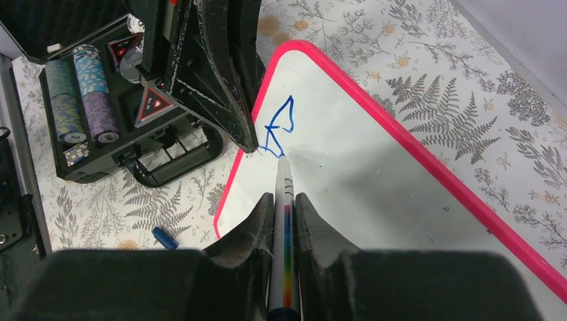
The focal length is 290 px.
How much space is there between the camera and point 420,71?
39.9 cm

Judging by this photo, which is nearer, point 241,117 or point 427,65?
point 241,117

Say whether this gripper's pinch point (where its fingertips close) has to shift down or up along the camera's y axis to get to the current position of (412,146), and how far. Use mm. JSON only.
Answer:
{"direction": "up", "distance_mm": 27}

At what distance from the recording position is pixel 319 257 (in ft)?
0.233

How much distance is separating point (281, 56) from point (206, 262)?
16.8 centimetres

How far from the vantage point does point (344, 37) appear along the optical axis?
1.428ft

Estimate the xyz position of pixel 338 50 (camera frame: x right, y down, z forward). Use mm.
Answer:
(78, -170, 432)

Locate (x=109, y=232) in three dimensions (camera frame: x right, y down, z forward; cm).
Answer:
(-26.4, 10.2, 42.8)

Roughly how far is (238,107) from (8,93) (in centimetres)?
59.6

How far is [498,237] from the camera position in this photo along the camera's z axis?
0.127 metres

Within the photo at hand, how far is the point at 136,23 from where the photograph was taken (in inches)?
17.63

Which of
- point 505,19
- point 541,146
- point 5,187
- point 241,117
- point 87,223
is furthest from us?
point 5,187

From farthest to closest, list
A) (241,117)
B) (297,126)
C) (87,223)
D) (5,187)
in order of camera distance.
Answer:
(5,187), (87,223), (241,117), (297,126)

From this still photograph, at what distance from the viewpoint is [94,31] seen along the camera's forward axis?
0.459m

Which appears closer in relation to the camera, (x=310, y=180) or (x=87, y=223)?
(x=310, y=180)

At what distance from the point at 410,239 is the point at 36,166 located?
0.593 m

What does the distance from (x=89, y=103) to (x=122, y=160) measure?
0.310 ft

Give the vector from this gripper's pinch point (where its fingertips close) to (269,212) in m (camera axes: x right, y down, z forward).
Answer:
(-0.006, 0.001, -0.032)

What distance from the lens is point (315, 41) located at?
17.45 inches

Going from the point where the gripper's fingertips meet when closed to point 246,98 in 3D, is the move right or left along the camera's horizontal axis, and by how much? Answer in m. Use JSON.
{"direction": "left", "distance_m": 0.030}

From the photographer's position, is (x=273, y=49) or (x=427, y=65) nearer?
(x=427, y=65)

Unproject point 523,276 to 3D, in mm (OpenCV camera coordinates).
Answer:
(104, 50, 126)

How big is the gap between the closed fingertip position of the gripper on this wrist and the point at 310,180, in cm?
5.6

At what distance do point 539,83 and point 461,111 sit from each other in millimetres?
102

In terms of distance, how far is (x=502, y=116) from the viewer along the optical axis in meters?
0.363

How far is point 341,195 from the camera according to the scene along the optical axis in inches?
7.40

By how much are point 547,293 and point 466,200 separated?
0.048m
